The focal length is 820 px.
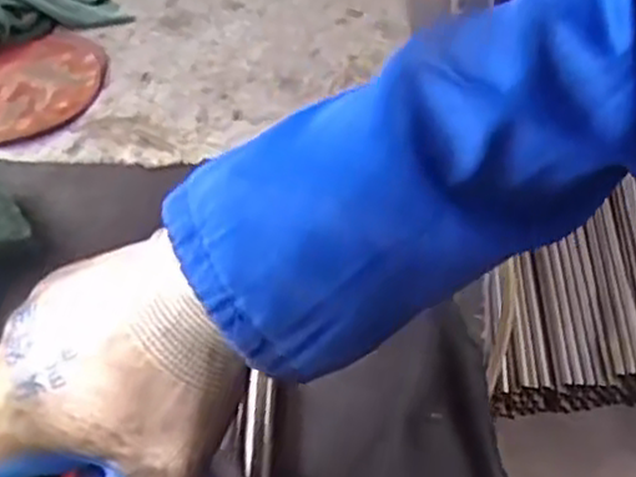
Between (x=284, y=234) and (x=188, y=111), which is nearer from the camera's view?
(x=284, y=234)

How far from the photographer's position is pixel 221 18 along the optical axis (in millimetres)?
683

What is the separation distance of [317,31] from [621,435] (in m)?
0.69

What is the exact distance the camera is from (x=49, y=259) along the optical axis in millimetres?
524

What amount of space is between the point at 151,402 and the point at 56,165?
1.044 feet

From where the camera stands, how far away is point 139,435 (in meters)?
0.31

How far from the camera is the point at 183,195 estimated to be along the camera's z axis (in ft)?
1.06

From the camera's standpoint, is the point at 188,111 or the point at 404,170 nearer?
the point at 404,170

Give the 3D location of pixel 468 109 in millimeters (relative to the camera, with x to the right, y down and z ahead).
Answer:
(58, -50, 308)

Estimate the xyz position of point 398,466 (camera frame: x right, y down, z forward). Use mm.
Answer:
(42, 112, 424)

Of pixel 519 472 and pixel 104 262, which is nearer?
pixel 104 262

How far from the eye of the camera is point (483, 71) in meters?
0.31

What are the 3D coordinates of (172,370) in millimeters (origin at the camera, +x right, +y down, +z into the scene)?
(-50, 46, 313)

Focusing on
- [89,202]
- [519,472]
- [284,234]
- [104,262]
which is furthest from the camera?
[519,472]

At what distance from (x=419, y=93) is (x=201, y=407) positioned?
14.2cm

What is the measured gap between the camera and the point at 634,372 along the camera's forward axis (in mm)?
983

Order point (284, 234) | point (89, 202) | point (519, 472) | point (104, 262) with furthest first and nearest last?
1. point (519, 472)
2. point (89, 202)
3. point (104, 262)
4. point (284, 234)

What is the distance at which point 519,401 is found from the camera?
1031 mm

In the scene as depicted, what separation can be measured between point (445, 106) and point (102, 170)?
1.088 ft

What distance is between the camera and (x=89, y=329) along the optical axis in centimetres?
32.0

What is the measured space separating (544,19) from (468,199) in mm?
81

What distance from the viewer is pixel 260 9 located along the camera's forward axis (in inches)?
26.86

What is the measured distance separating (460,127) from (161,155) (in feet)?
1.07
